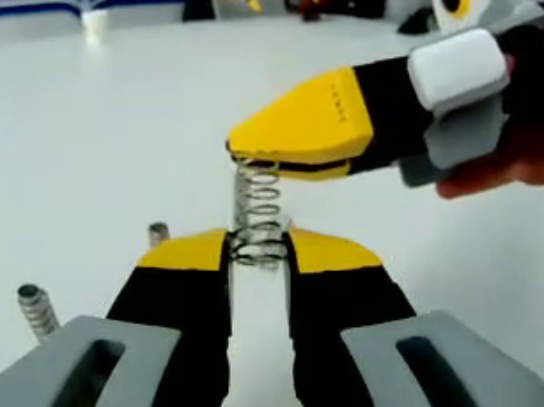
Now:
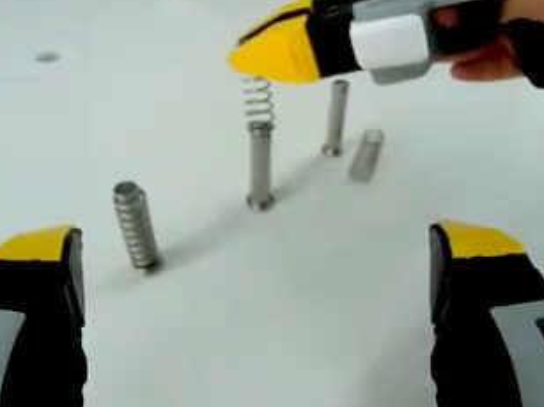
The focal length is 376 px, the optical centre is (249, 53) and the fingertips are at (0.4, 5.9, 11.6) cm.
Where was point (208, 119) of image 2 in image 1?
[118, 209]
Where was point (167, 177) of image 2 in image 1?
[76, 271]
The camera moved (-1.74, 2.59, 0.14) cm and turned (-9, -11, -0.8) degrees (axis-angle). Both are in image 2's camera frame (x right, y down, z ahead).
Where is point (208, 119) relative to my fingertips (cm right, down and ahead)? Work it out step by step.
Match in image 1: (118, 209)
Lens distortion: too large to triangulate
Estimated depth: about 31.7 cm
Right of the camera = (x - centre x) * depth / focal length = (208 - 249) * 31.7 / 376 = -3.5 cm
Down from the camera = (y - centre y) * depth / focal length = (119 - 53) * 31.7 / 376 = 5.6 cm
From the fingertips = (right, down, depth) - fingertips = (-3.5, 5.6, 31.7) - (0.4, 5.9, 11.6) = (-3.9, -0.3, 20.1) cm
Between the fingers? no
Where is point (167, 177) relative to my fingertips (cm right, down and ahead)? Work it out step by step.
Match in image 1: (76, 271)
Lens distortion: too large to triangulate
Estimated depth: about 24.5 cm
Right of the camera: about -5.6 cm
Down from the camera: about 8.6 cm
From the fingertips = (right, down, depth) - fingertips = (-5.6, 8.6, 24.5) - (0.4, 5.9, 11.6) = (-6.0, 2.7, 12.9) cm
Between the fingers? no
